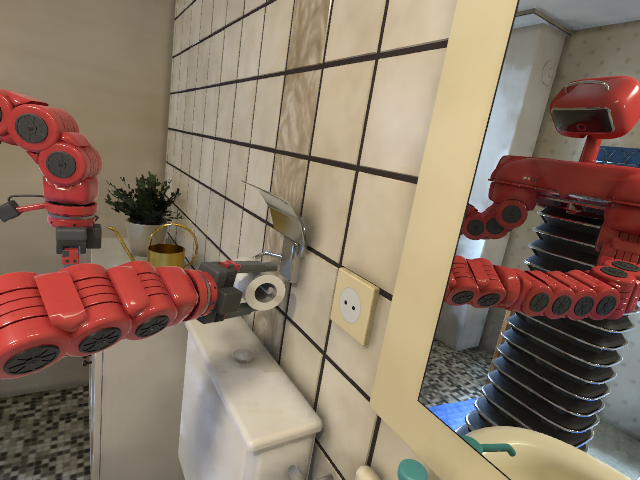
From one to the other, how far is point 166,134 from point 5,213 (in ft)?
4.14

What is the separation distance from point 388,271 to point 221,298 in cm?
22.9

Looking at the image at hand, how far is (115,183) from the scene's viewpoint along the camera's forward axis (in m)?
1.66

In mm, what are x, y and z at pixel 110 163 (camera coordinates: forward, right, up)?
(1632, -908, 332)

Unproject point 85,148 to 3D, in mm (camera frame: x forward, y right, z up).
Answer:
(578, -360, 140)

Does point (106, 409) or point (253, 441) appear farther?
point (106, 409)

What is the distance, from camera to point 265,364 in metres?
0.72

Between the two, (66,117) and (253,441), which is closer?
(253,441)

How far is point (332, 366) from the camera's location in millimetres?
588

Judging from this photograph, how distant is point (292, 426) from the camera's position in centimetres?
57.5

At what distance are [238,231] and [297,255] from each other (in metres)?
0.33

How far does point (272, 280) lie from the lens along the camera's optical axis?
620mm

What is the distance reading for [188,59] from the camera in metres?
1.39

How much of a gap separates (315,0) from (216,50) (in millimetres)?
570

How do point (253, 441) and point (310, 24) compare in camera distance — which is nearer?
point (253, 441)

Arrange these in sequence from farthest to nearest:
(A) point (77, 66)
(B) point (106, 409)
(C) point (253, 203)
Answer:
(A) point (77, 66)
(B) point (106, 409)
(C) point (253, 203)

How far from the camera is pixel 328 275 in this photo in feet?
1.96

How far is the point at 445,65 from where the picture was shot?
38.7 cm

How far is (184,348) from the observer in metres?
1.18

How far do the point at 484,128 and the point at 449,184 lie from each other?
0.201 feet

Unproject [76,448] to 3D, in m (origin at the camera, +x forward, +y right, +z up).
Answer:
(1.480, -0.957, -0.820)

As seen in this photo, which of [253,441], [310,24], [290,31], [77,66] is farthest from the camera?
[77,66]

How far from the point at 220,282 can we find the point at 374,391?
0.826 ft
